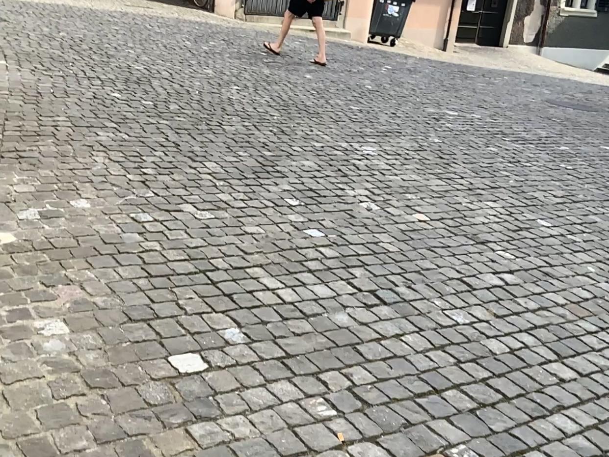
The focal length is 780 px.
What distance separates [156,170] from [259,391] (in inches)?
89.0

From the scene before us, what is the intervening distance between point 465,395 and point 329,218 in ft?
5.50

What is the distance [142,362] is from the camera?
8.03ft

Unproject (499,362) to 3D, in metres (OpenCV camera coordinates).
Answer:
(0.72, 0.49, 2.93)

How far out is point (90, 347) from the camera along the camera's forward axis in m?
2.47

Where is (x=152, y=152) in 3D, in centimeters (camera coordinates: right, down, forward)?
(-92, -46, 473)

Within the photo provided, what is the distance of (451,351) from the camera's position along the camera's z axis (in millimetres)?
2943

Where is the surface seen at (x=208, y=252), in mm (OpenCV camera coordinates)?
(-422, 102, 3419)

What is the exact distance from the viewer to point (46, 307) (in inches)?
105

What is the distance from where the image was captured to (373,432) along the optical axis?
2334 millimetres

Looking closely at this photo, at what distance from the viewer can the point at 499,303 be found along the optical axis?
3473 mm

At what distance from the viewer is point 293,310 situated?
3.02 meters

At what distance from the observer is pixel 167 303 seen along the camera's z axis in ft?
9.41

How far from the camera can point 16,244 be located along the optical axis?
3.13 m
